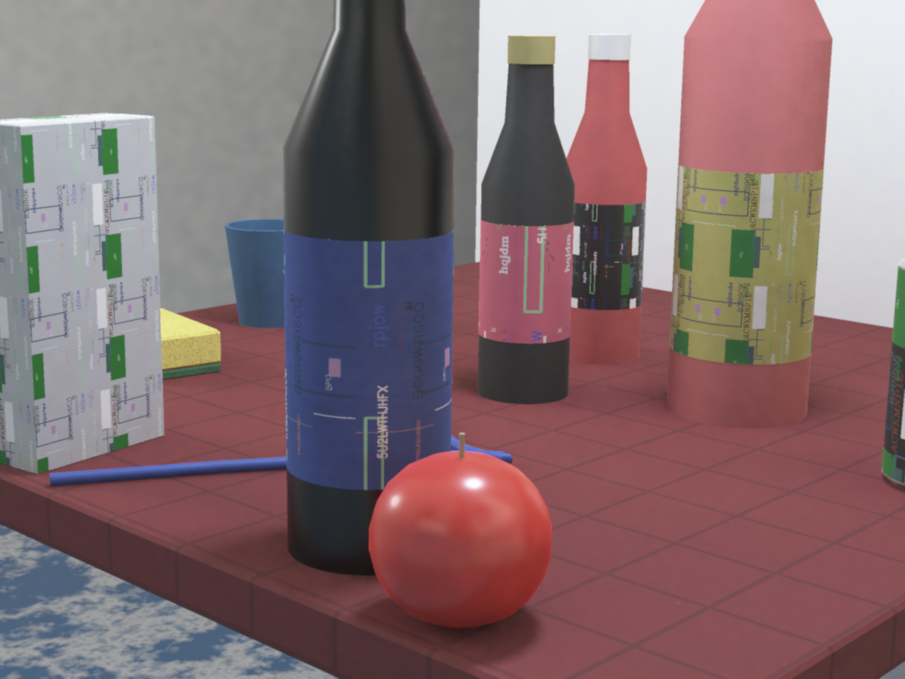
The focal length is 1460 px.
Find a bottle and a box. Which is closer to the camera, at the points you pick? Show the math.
Bottle: at (526, 240), depth ≈ 91.6 cm
Box: at (78, 289), depth ≈ 79.0 cm
Depths: 79.0 < 91.6
Closer: box
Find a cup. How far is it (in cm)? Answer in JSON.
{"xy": [258, 271], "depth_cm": 113.7}
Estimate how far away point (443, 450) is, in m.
0.661
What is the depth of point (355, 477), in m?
0.641
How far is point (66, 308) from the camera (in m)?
0.784
